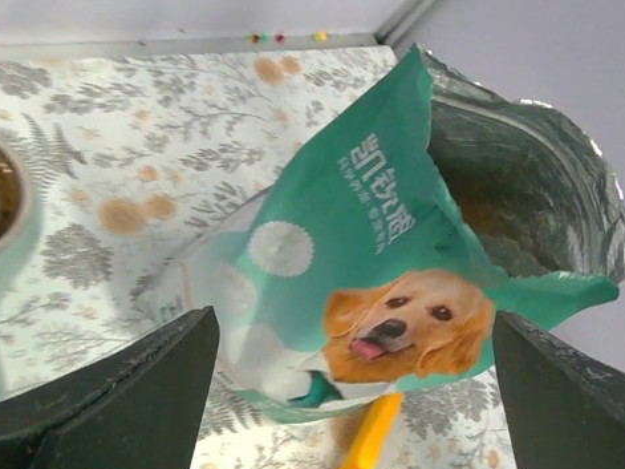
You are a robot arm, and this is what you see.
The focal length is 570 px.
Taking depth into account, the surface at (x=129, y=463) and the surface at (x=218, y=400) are 46.6 cm apart.
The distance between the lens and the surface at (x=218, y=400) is 54.4 cm.
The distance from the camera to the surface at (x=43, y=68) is 59.5 cm.
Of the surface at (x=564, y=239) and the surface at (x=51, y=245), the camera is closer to the surface at (x=564, y=239).
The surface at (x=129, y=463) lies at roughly 9.7 cm from the camera.
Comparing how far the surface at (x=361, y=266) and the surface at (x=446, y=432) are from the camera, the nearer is the surface at (x=361, y=266).
